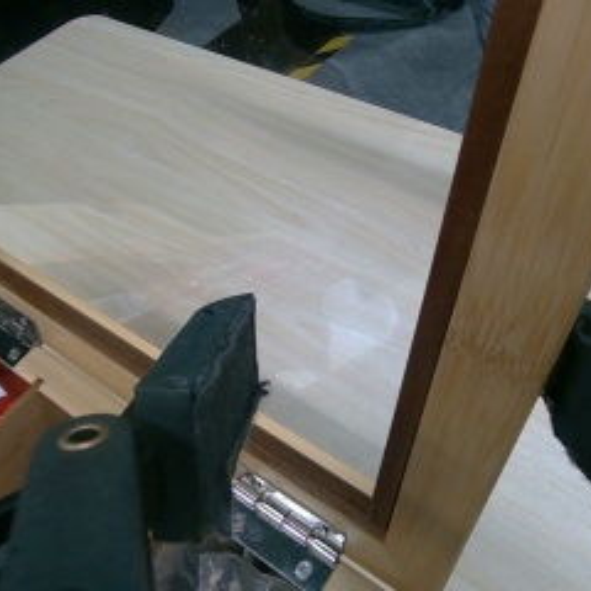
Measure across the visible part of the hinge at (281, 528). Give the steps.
Real size: about 1.8 cm
Opposite edges: (261, 559), (297, 506)
Size in the image = sqrt((297 - 261)^2 + (559 - 506)^2) = 64 px
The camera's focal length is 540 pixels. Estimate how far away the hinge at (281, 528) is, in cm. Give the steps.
Depth = focal length * real size / size in the image = 540 * 1.8 / 64 = 15.2 cm
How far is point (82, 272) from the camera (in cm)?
31.3
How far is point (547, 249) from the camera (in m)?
0.064
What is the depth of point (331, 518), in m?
0.146
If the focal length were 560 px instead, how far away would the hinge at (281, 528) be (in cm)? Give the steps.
Depth = focal length * real size / size in the image = 560 * 1.8 / 64 = 15.8 cm
